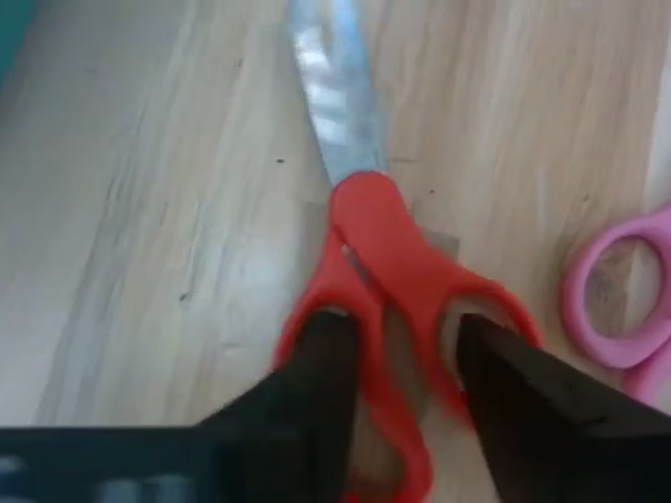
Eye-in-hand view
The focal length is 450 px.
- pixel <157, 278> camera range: 9.4 centimeters
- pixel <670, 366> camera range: 8.5 centimeters
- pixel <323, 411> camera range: 6.5 centimeters
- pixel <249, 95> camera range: 9.6 centimeters
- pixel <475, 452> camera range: 8.8 centimeters
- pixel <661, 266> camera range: 8.9 centimeters
